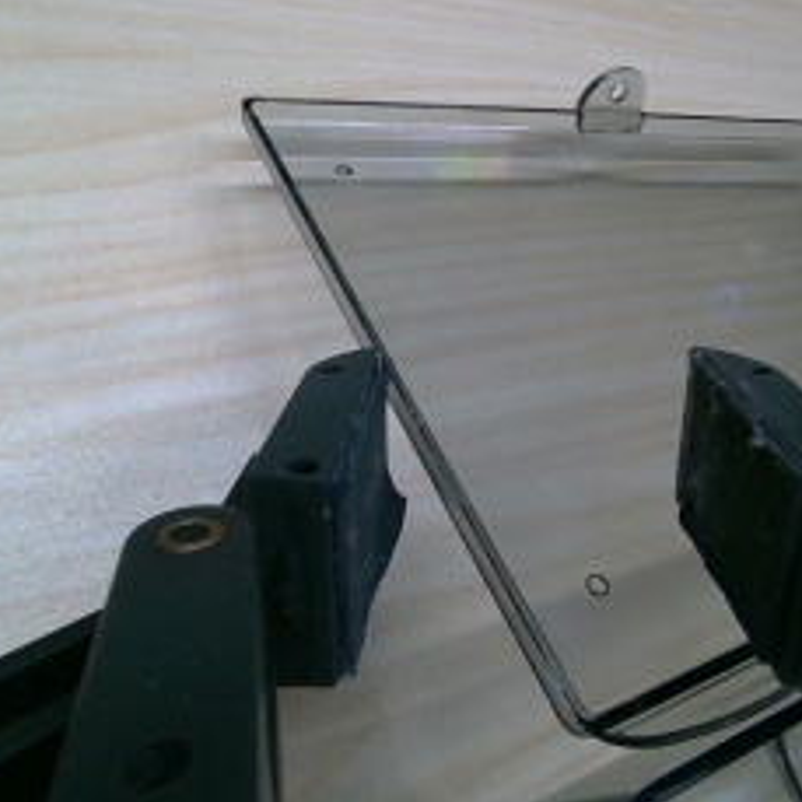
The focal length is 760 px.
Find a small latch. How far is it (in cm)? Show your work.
Location: (614, 99)
Opposite edges: (612, 71), (612, 131)
Span in pixels = 131 − 71 = 60 px
Physical span ≈ 1.5 cm
Depth = focal length × physical span / span in pixels = 760 × 1.5 / 60 = 19.0 cm
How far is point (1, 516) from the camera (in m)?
0.105
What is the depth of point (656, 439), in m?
0.164
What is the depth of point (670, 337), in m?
0.182
